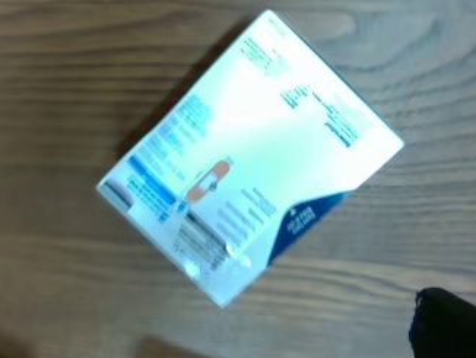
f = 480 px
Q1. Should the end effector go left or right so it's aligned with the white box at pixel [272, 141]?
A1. Right

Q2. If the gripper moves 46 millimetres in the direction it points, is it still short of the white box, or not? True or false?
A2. True

